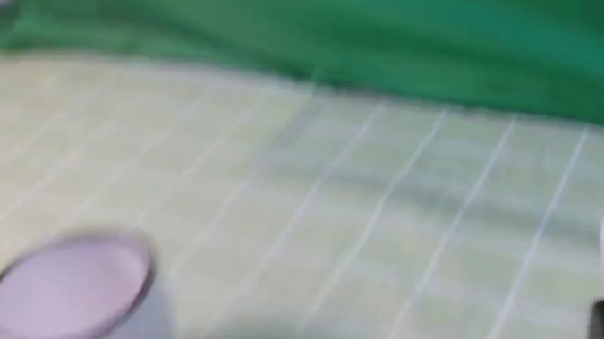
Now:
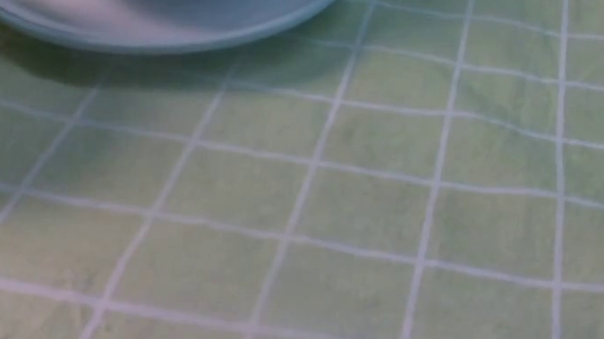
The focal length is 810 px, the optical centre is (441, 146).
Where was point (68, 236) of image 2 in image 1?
out of view
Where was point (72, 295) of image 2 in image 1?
out of view
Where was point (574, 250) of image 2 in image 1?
out of view
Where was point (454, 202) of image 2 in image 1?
out of view
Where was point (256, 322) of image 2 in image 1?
out of view
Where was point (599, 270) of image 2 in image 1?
out of view
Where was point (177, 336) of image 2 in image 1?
out of view
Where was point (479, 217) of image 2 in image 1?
out of view
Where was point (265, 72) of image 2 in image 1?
out of view
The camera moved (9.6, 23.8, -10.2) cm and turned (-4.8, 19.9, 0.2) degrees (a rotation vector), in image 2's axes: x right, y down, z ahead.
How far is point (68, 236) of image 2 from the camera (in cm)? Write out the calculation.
Match in image 1: out of view, so can't triangulate
Depth by eye ~ 28.1 cm
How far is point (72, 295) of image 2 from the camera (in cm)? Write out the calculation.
Match in image 1: out of view, so can't triangulate
Depth by eye ~ 26.4 cm
